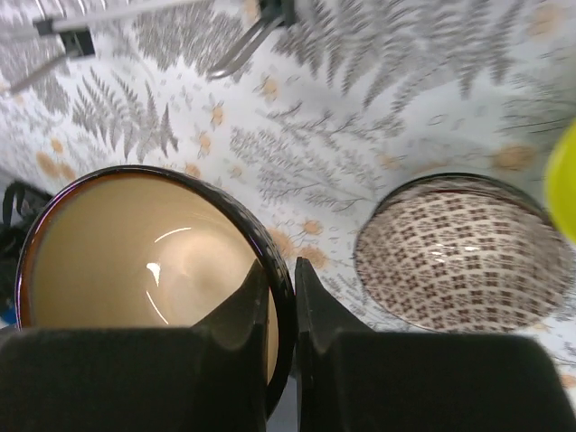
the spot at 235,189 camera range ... 358 millimetres
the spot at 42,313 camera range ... 143 millimetres
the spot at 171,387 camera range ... 31 millimetres
